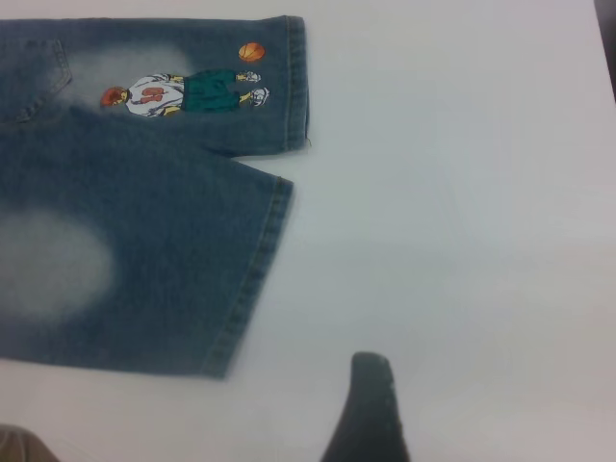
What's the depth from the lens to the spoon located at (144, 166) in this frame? I'd need a view that shows the spoon, and this one doesn't.
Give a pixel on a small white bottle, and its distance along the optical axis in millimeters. I'd need a view that shows the small white bottle, and this one doesn't.
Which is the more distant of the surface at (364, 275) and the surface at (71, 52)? The surface at (71, 52)
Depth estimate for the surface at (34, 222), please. 539 millimeters
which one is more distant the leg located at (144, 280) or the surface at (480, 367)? The leg located at (144, 280)
